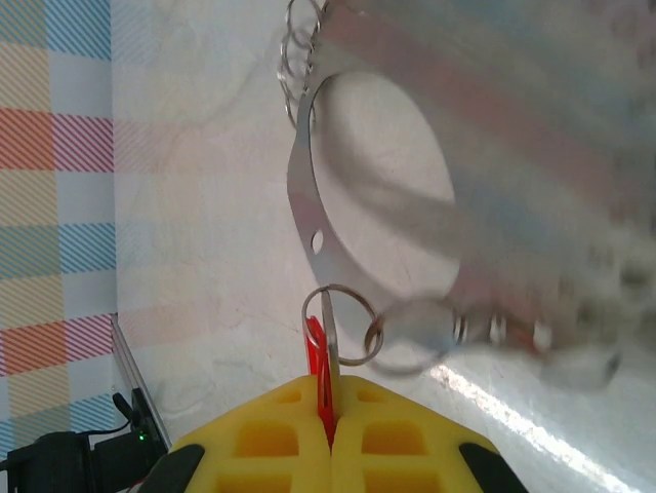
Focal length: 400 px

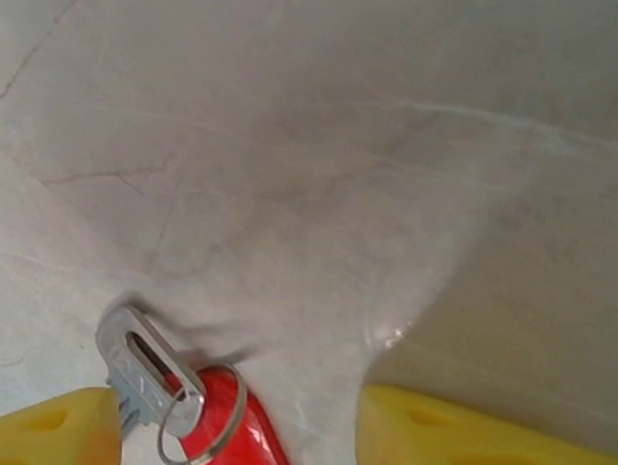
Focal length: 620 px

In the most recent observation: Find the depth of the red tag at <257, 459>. approximately 0.111 meters
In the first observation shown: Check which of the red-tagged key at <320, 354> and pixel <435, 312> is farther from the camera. pixel <435, 312>
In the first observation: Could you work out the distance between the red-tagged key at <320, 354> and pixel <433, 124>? approximately 0.096 meters
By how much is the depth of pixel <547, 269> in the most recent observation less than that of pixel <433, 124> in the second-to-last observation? 0.065 meters
